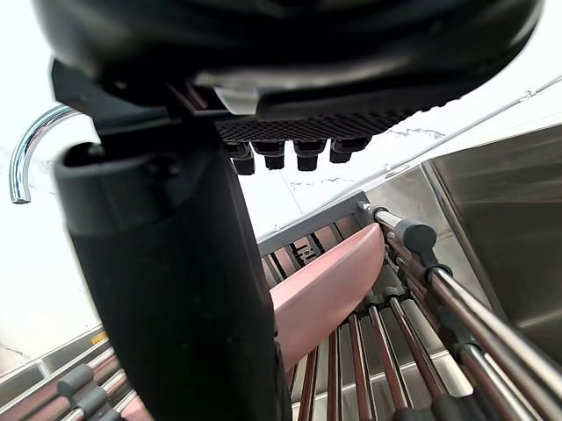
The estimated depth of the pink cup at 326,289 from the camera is 11.6 centimetres.
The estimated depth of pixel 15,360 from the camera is 55.5 centimetres.
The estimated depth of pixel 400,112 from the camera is 6.2 centimetres.
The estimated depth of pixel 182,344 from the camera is 5.2 centimetres.
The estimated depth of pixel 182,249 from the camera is 4.9 centimetres.
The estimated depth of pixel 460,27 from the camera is 4.2 centimetres.
